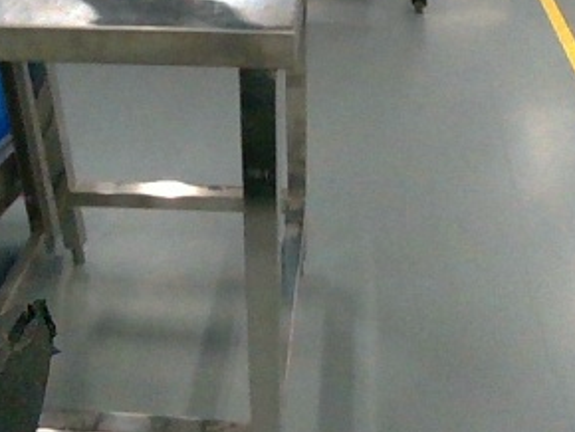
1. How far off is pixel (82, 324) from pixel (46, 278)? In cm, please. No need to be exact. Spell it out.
seventeen centimetres
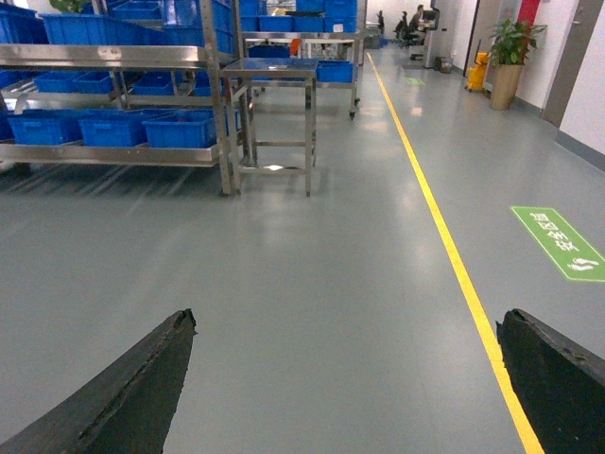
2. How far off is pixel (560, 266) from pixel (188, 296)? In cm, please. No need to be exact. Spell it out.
one hundred seventy-seven centimetres
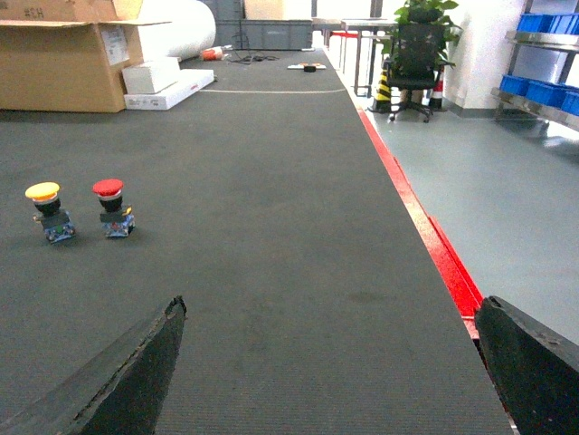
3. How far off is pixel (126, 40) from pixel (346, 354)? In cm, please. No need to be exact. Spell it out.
one hundred twenty-one centimetres
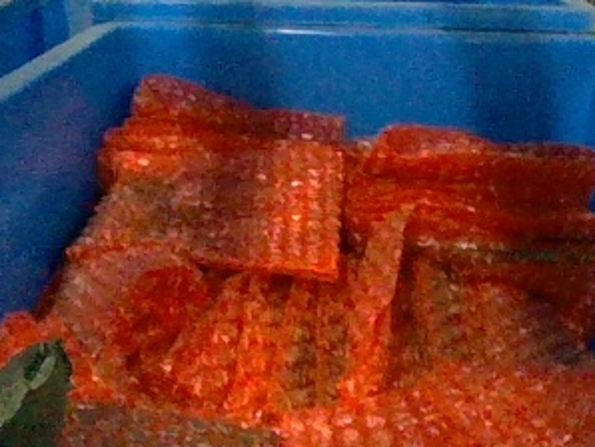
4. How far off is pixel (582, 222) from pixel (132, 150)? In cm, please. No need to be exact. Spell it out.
twenty-seven centimetres
